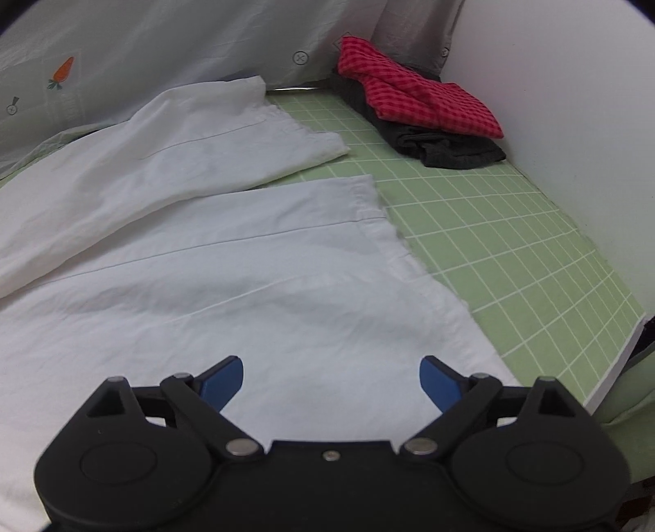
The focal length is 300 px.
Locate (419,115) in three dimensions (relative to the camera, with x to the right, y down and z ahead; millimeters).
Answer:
(119, -236, 365)

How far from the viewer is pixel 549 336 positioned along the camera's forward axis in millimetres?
238

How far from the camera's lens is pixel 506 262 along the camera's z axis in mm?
291

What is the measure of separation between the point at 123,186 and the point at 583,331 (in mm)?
538

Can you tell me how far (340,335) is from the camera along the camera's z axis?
0.692 feet

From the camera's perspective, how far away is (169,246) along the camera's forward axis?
24.4 centimetres

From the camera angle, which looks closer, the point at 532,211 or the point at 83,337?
the point at 83,337

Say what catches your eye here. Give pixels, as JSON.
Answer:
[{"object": "pale printed sheet", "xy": [143, 49]}]

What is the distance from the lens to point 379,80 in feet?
1.24

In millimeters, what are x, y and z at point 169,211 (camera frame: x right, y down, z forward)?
(-167, -74, 271)

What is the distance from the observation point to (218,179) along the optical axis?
12.05 inches

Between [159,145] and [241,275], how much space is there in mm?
269

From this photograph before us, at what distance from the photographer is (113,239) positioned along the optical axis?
0.24 metres

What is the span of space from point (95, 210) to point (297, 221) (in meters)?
0.22

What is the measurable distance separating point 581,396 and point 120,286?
1.378 ft

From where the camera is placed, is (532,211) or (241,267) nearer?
(241,267)

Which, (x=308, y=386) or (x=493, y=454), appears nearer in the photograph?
(x=493, y=454)

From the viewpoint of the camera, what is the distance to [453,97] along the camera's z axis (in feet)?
1.36
